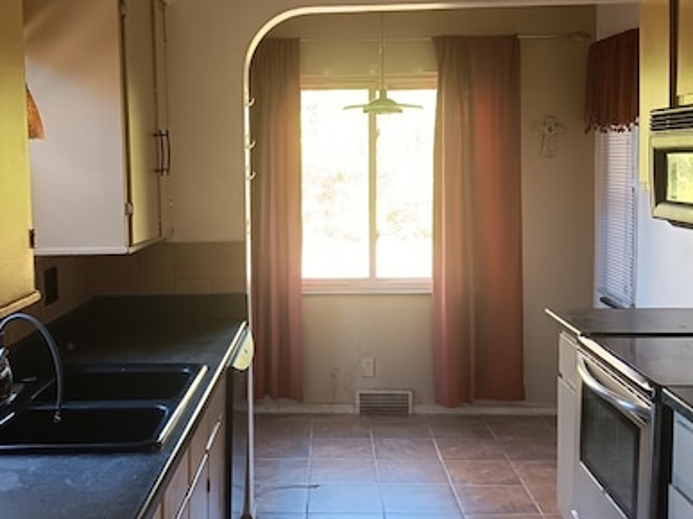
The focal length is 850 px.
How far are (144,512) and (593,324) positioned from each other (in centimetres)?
200

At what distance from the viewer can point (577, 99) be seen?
5.02 metres

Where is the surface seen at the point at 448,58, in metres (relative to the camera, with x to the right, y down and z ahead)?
(0.58, -1.16, 4.89)

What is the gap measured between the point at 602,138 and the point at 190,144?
2597 mm

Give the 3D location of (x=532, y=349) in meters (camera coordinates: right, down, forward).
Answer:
(1.11, 0.54, 5.20)

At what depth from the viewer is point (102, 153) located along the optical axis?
8.44 feet

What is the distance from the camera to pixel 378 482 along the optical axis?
4.18 m

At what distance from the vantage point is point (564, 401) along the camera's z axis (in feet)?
10.8

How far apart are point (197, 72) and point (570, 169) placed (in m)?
2.57

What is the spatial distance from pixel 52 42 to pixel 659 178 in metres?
2.07

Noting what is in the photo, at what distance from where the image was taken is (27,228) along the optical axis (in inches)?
69.1

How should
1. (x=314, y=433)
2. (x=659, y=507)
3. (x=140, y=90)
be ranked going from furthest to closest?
(x=314, y=433)
(x=140, y=90)
(x=659, y=507)

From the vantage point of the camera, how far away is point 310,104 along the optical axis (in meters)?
5.07

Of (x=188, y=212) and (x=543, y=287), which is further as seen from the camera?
(x=543, y=287)

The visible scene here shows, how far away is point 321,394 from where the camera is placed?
5.23 meters

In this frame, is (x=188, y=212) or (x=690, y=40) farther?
(x=188, y=212)

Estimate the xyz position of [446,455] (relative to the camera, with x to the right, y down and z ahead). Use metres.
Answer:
(0.52, 1.03, 4.55)

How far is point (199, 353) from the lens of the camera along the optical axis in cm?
286

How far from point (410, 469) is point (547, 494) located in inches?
26.4

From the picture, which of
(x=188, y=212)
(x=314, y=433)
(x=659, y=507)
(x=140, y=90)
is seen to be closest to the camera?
(x=659, y=507)

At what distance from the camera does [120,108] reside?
102 inches

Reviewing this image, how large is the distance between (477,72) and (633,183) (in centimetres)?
108

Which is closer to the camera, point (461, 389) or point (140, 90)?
point (140, 90)
